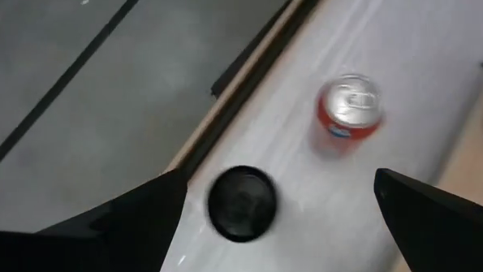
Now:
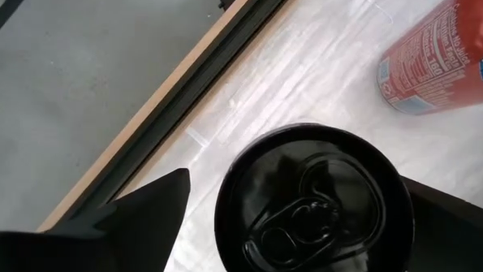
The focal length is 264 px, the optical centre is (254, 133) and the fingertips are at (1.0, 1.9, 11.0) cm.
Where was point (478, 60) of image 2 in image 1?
[327, 128]
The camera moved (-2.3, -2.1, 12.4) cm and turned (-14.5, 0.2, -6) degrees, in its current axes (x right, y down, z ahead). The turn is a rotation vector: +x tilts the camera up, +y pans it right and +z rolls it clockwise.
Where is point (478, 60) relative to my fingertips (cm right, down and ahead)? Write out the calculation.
In image 1: (327, 128)
Lens distortion: small
Without the rotation = (327, 128) rotated by (14.5, -0.2, 6) degrees = (332, 68)
Disparity in x = 332 − 478 = -146 px
Pixels from centre = 332 − 254 = 78 px
Depth = (focal length × move right − pixels from centre × move ahead) / disparity = (264 × (-2.3) − 78 × 12.4) / (-146) = (-607.2 − 967.2) / (-146) = -1574.4 / (-146) = 10.8 cm
Right of the camera = (x − centre x) × depth / focal length = (478 − 254) × 10.8 / 264 = 9.2 cm
Down from the camera = (y − centre y) × depth / focal length = (60 − 133) × 10.8 / 264 = -3.0 cm
From the fingertips = (right, down, depth) − fingertips = (9.2, -3.0, 10.8) − (1.0, 1.9, 11.0) = (8.2, -4.9, -0.2) cm
Would the fingertips close on that exact spot? no
